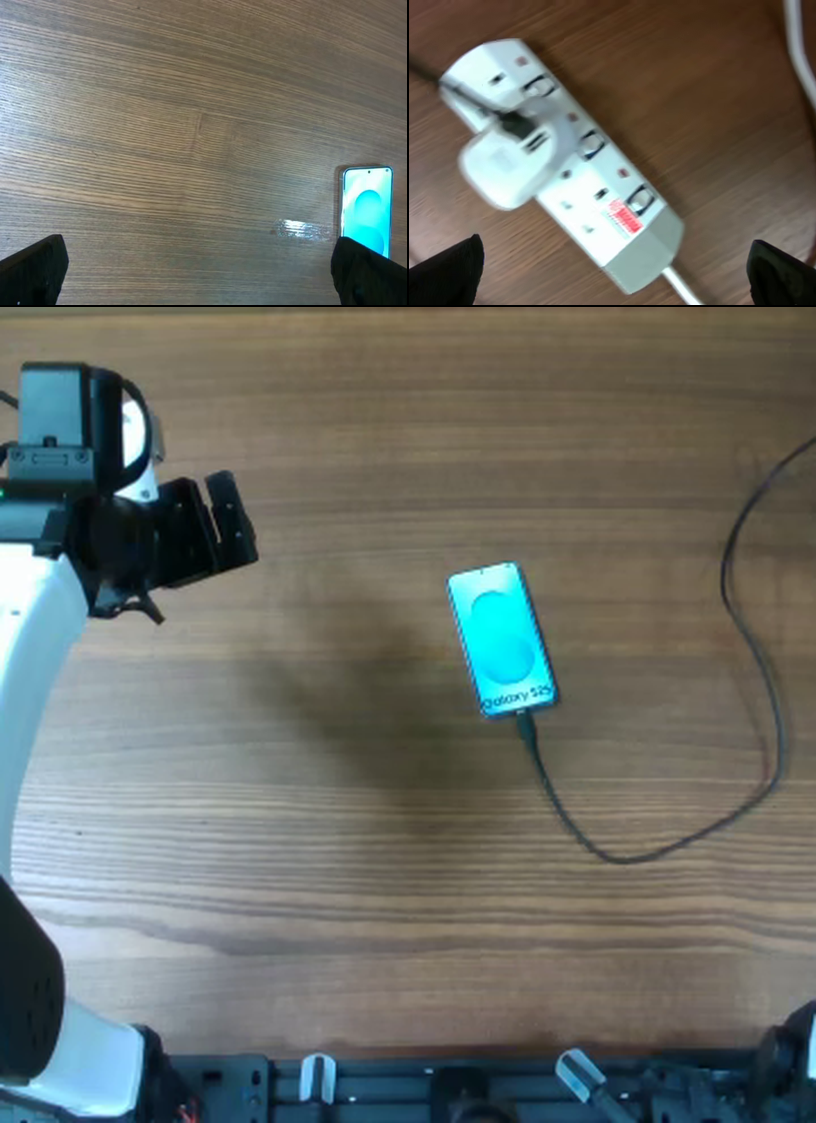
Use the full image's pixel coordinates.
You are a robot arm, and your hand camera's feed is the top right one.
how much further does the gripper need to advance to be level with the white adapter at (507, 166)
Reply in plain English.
Along the gripper's pointing direction, the white adapter at (507, 166) lies ahead of the fingertips by 2.6 inches.
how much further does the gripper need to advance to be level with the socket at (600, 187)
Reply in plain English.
Along the gripper's pointing direction, the socket at (600, 187) lies ahead of the fingertips by 3.7 inches.
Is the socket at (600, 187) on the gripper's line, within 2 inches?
Yes.
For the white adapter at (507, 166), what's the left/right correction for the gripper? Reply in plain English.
The sideways correction needed to align the end effector with the white adapter at (507, 166) is 2.5 inches left.
